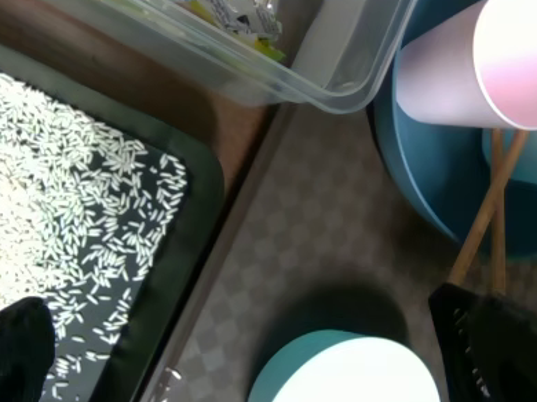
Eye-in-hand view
(1) gripper pushed 30 centimeters where it points... still short of the black tray seen at [164, 292]?
Solution: no
(2) What side-to-side motion aligns the claw with the black tray seen at [164, 292]?
Solution: left by 5 centimeters
